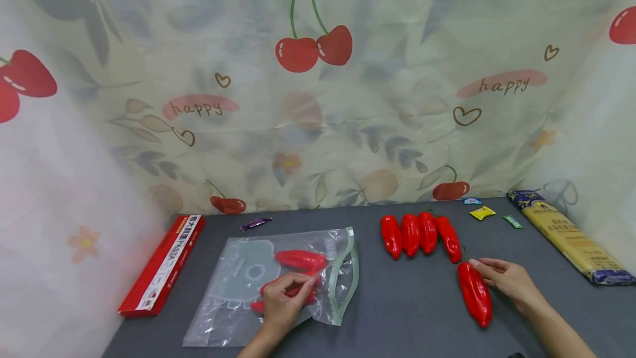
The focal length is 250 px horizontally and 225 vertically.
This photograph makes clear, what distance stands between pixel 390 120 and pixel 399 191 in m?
0.245

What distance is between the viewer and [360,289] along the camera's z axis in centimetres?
51.0

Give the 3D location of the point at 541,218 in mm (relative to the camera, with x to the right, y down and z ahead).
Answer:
(552, 107, 609)

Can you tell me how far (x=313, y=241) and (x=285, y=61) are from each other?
17.08 inches

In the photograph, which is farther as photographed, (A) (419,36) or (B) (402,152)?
(B) (402,152)

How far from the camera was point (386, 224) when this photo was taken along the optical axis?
62.3cm

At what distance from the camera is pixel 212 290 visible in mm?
523

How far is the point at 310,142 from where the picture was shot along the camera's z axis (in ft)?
1.898

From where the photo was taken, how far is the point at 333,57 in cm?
45.8

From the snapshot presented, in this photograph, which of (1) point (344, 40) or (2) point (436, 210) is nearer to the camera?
(1) point (344, 40)

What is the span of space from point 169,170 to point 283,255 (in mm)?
382

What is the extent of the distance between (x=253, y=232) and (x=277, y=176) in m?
0.183

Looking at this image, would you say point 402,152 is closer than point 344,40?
No

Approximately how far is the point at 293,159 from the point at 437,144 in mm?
352

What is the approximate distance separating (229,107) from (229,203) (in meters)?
0.325

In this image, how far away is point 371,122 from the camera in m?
0.554

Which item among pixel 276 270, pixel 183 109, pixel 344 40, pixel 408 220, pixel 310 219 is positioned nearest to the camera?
pixel 344 40

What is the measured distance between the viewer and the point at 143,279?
52.9 centimetres

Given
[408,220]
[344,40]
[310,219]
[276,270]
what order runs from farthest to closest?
1. [310,219]
2. [408,220]
3. [276,270]
4. [344,40]

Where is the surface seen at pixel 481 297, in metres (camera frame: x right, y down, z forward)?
(0.301, 0.239, 0.451)

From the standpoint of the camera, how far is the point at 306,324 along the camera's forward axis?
0.449m

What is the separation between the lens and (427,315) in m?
0.458

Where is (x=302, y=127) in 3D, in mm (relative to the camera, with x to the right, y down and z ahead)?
(-34, -127, 553)
